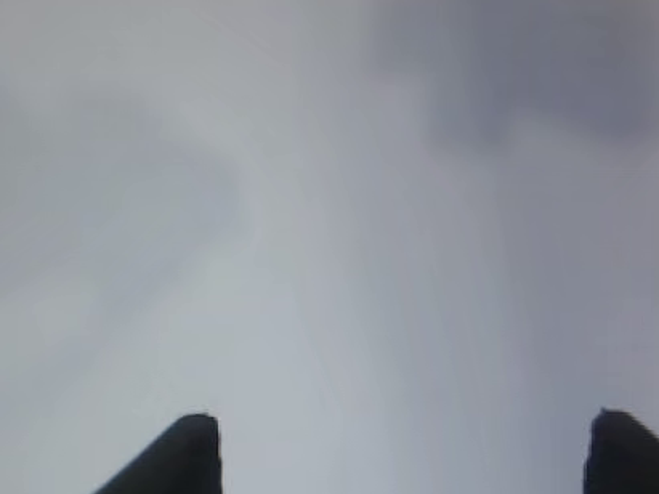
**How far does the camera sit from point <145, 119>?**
10.2 inches.

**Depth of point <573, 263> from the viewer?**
10.0 inches.

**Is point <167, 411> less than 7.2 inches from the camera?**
No.

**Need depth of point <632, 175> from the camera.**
9.9 inches.

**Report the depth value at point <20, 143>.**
10.3 inches.

